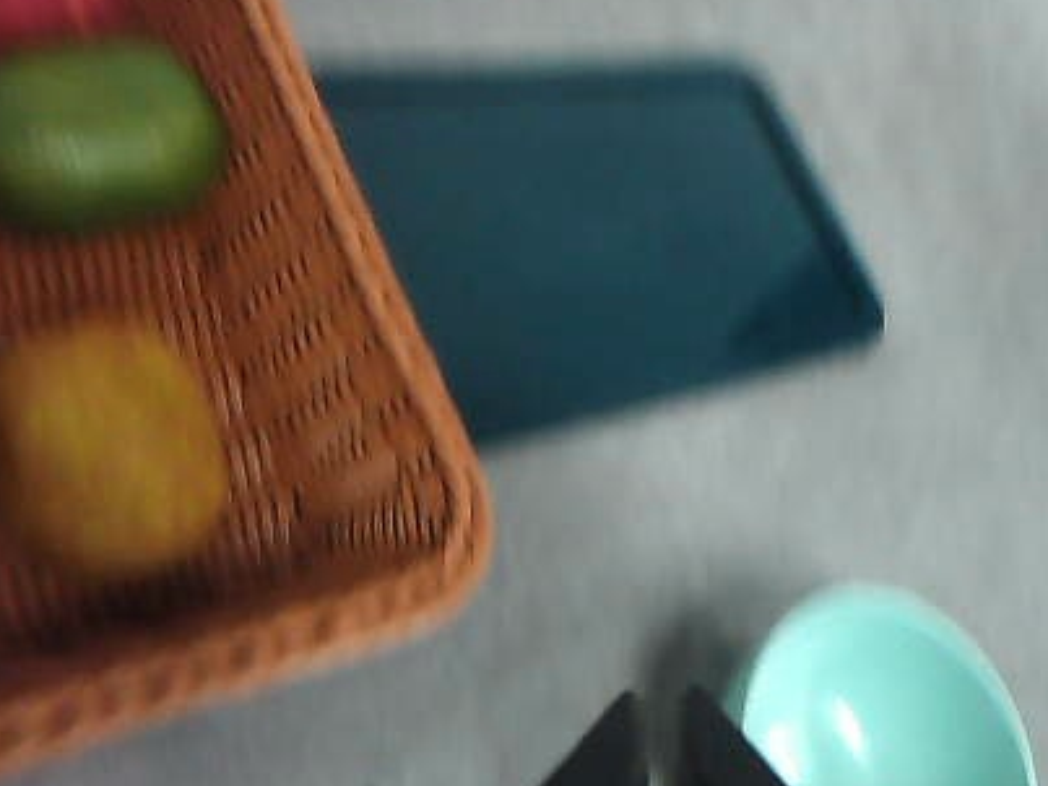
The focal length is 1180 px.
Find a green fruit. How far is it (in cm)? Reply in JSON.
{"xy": [81, 139], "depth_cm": 32.8}
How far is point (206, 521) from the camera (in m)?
0.313
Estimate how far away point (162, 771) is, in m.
0.323
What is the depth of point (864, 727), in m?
0.442
